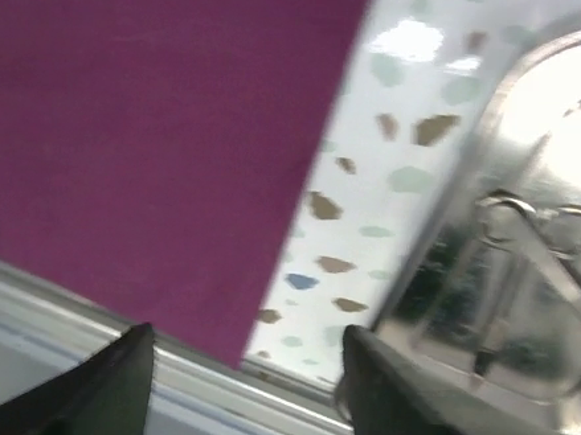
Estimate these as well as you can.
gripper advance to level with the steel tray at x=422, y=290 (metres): 0.090
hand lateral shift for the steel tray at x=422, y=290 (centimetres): right: 9.3
